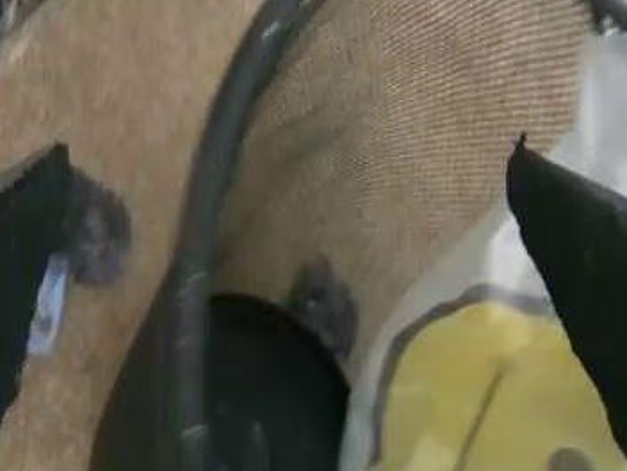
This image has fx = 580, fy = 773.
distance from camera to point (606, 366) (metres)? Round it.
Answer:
0.11 m
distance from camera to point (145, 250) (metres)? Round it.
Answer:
0.39 m
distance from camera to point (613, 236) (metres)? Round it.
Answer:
0.10 m
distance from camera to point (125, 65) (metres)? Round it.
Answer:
0.42 m
